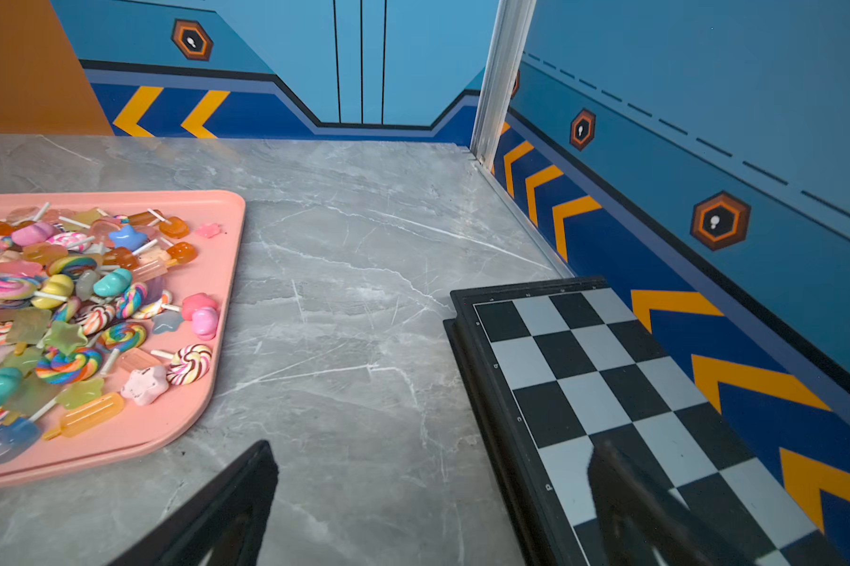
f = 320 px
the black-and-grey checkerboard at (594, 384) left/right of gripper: right
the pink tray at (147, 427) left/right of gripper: left
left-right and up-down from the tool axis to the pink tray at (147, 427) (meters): left 0.177 and down 0.078
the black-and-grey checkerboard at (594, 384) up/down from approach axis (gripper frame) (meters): down 0.075
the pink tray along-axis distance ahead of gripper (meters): 0.072
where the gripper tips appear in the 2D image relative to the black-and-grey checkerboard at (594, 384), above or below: below
